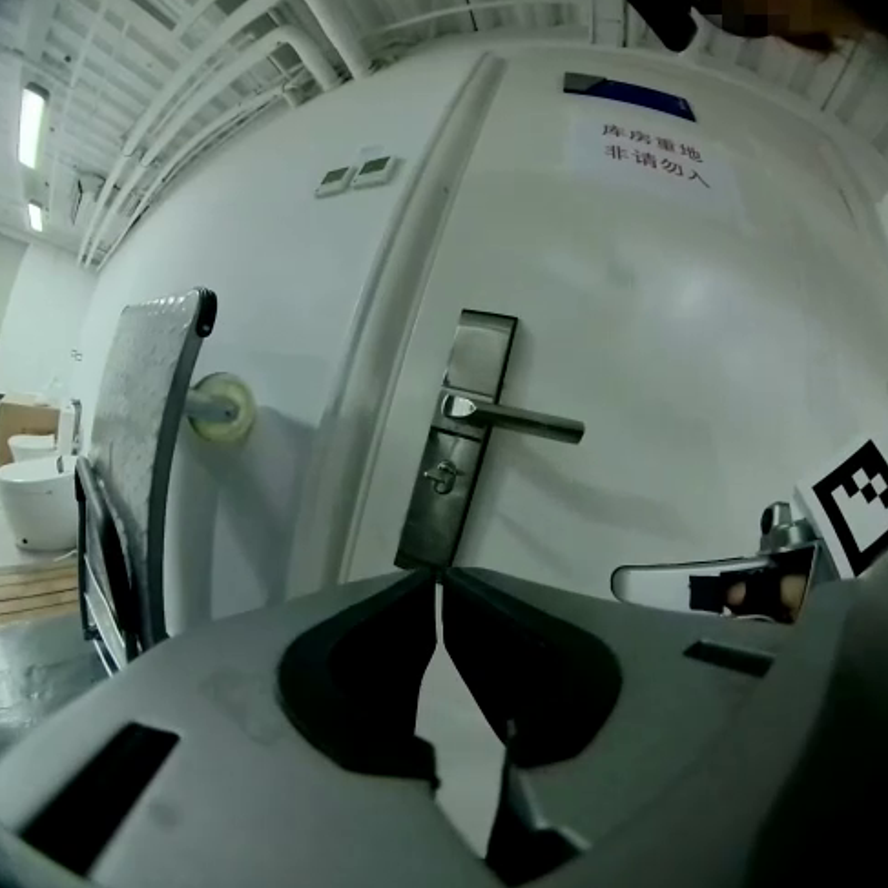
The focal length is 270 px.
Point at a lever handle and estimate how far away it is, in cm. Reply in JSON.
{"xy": [456, 407], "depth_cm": 25.8}
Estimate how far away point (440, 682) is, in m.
0.292
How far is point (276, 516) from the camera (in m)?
0.429
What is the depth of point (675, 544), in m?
0.231
